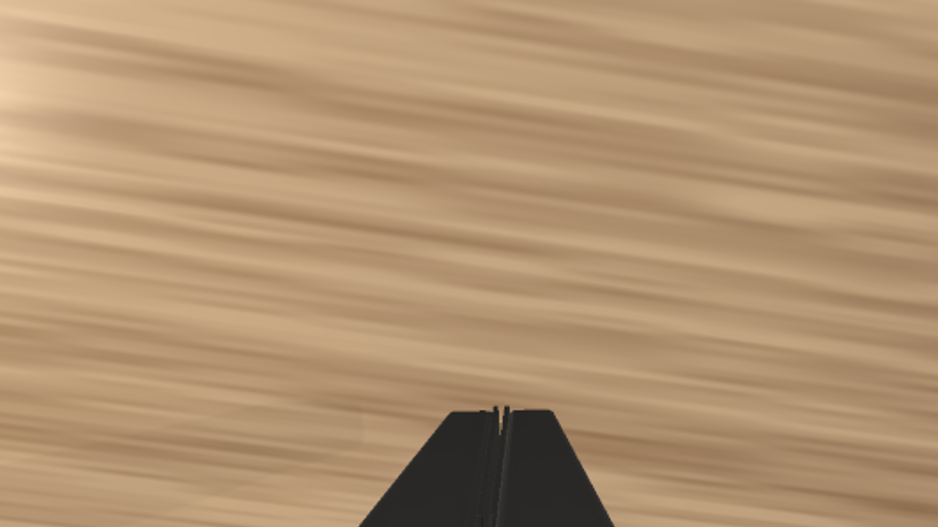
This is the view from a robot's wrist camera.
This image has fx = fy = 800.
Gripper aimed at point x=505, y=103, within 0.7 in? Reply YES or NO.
NO
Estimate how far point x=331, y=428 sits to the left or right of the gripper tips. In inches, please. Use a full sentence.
The lateral shift required before the jaws line up with point x=331, y=428 is 1.1 in left.
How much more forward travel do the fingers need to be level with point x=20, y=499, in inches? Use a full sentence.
Measured along the approach axis, the fingertips are short of point x=20, y=499 by 0.7 in.
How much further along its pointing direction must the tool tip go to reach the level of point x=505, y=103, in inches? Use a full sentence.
In the gripper's forward direction, the gap from the tips to point x=505, y=103 measures 0.6 in.
